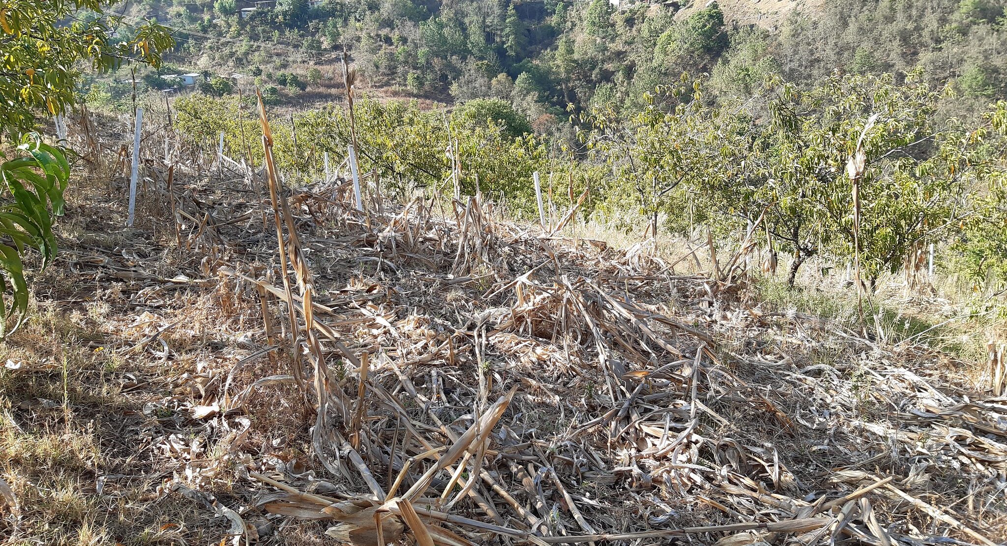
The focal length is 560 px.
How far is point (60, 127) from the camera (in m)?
4.676
